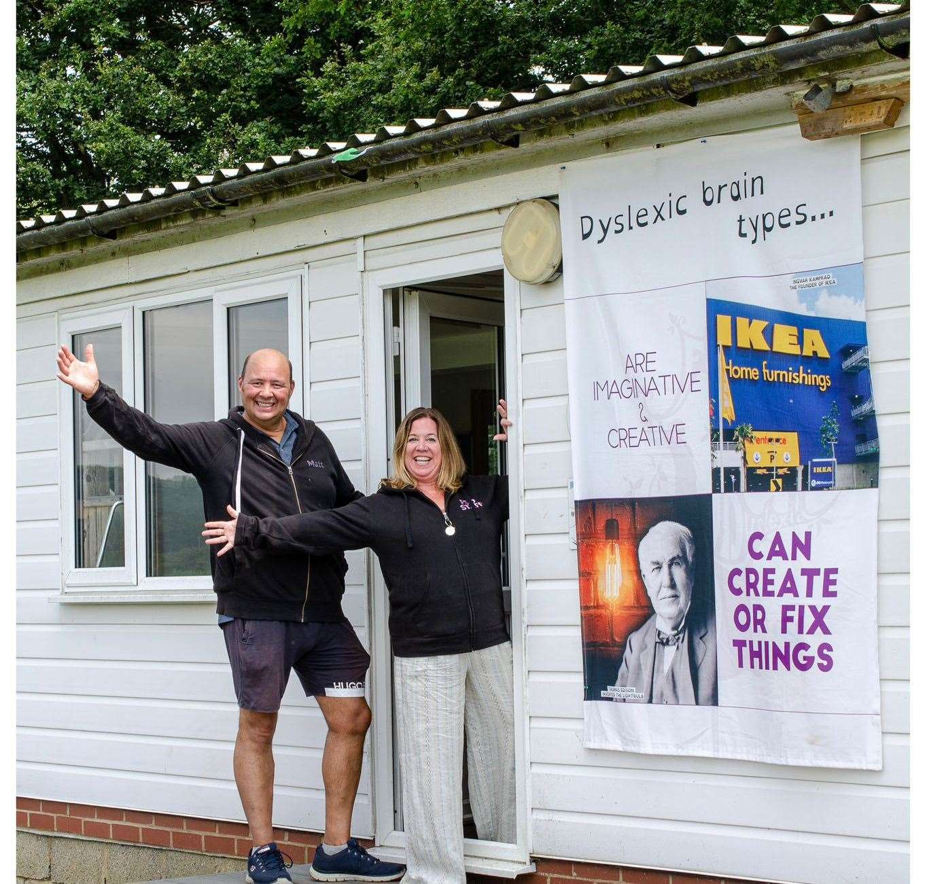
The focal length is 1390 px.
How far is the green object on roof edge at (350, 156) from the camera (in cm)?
590.6
